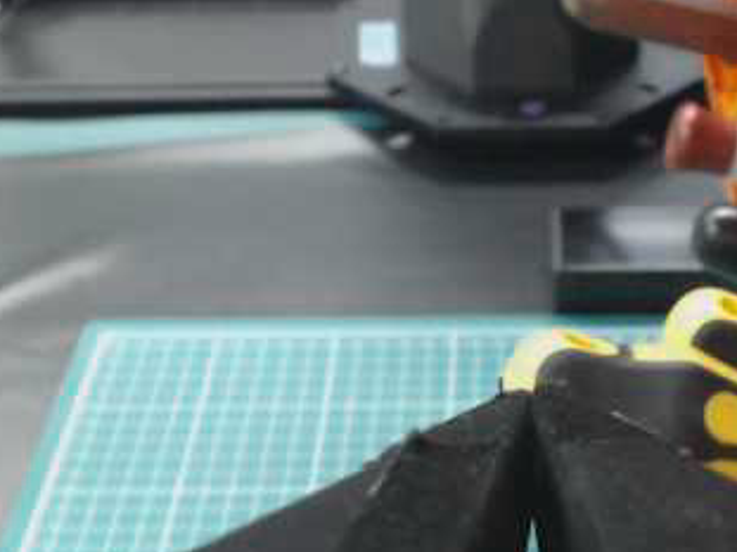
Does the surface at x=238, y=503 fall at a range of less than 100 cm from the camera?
Yes.
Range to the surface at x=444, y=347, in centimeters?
56.7 cm.
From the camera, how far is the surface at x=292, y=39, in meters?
0.794 m.
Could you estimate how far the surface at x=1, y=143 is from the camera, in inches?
28.5 in.
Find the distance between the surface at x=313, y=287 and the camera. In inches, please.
23.9 in.
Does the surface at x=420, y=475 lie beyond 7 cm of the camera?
Yes.
